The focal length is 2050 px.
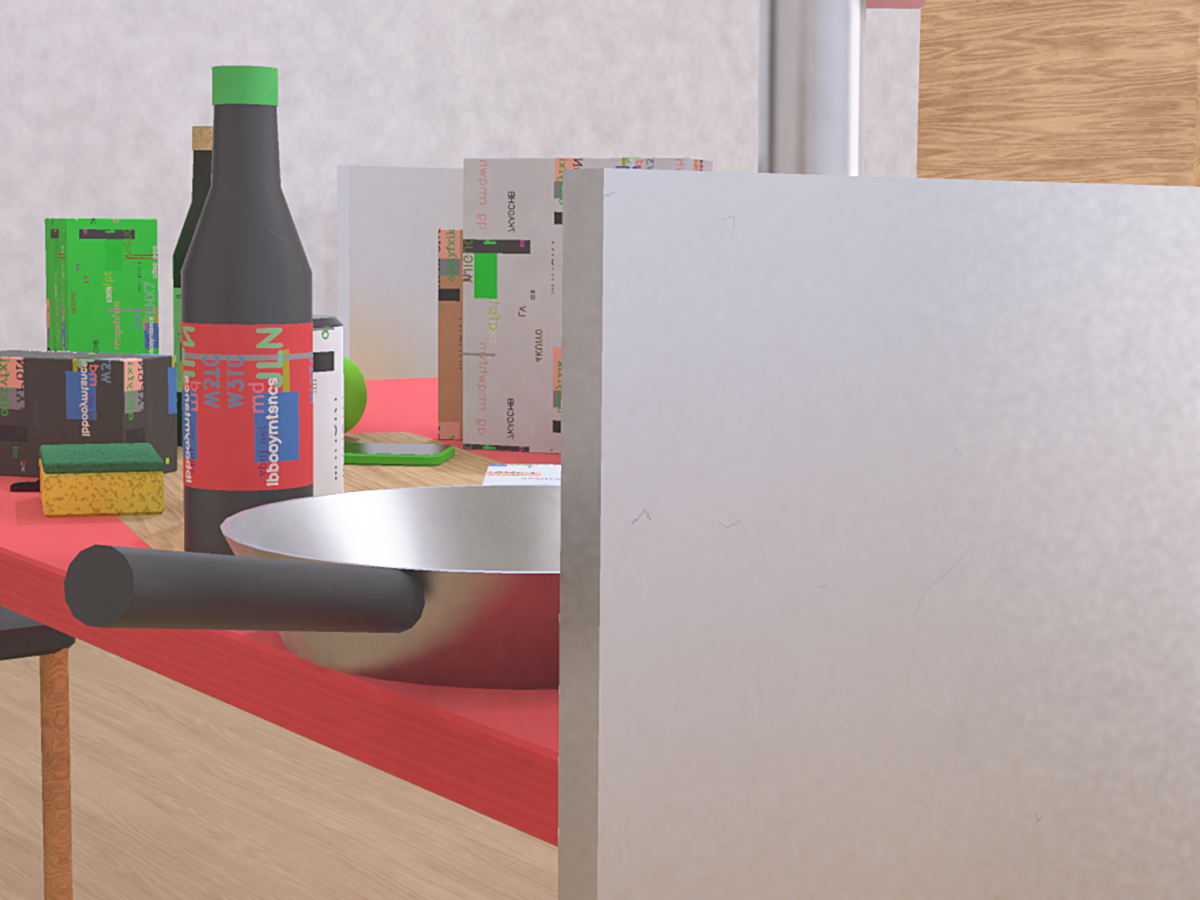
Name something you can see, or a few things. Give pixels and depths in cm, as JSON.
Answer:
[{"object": "sponge", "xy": [101, 480], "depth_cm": 112.3}]

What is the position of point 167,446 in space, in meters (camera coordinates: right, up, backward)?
(-0.280, 0.002, -1.325)

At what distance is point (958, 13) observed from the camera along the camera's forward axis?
365.6cm

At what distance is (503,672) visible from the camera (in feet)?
2.318

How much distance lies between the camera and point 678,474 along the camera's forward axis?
59.6cm

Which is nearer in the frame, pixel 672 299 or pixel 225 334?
pixel 672 299

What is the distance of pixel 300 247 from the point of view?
37.09 inches

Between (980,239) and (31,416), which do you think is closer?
(980,239)

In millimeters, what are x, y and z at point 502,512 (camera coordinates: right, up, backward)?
(-43, -28, -911)

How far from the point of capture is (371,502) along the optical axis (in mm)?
889

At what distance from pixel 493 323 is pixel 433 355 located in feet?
10.201

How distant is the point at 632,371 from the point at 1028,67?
3103 mm

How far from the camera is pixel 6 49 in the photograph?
4.246 metres

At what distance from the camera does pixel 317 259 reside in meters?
4.771

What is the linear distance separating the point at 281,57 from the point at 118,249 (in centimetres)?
333.2

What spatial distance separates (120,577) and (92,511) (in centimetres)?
61.0

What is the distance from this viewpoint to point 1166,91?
10.818 feet

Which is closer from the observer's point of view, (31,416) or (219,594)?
(219,594)
